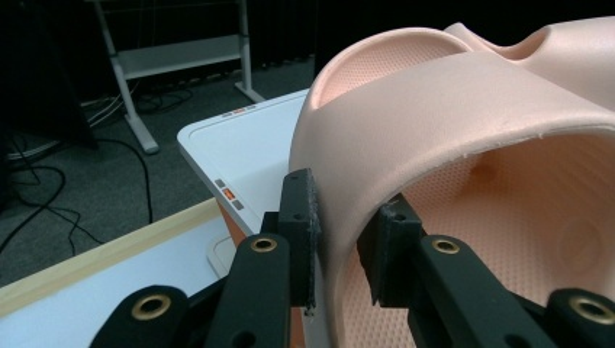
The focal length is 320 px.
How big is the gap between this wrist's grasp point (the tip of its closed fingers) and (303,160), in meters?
0.03

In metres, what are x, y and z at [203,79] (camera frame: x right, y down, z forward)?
(-0.761, -0.700, 2.307)

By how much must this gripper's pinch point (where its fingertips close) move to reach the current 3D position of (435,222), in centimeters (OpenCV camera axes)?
(6.1, 1.9, 5.9)

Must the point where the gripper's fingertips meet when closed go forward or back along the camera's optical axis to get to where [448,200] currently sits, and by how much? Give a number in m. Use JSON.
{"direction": "forward", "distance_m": 0.066}

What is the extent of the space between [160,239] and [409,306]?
0.40 meters

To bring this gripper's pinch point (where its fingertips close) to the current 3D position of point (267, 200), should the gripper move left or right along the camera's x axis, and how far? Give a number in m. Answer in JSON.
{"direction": "left", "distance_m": 0.037}

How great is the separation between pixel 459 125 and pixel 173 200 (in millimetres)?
1453

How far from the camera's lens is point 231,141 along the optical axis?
0.875ft

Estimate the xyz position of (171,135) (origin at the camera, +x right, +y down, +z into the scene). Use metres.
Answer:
(-0.758, -0.217, 1.757)

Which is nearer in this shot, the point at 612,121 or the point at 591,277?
the point at 612,121

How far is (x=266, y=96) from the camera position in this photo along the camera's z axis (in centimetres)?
222.6

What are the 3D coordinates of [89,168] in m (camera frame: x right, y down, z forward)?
(-1.045, -0.026, 1.497)

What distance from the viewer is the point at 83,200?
4.403 feet

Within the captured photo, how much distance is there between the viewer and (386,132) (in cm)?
8.9

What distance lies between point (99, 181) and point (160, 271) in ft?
4.40

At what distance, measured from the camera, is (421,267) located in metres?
0.07

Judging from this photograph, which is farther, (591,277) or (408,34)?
(408,34)

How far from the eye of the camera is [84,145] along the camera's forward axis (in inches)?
55.53

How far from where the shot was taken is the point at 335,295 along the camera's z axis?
0.09m

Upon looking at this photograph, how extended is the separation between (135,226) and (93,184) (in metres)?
0.36

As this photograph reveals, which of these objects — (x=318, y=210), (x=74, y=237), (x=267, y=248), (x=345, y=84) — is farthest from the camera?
(x=74, y=237)

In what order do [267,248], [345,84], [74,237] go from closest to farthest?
[267,248] < [345,84] < [74,237]

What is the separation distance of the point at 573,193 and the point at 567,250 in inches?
1.15

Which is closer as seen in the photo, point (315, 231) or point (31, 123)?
point (315, 231)

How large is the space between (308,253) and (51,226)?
60.58 inches

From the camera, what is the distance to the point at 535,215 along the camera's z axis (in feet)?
0.54

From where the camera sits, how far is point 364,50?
17.4cm
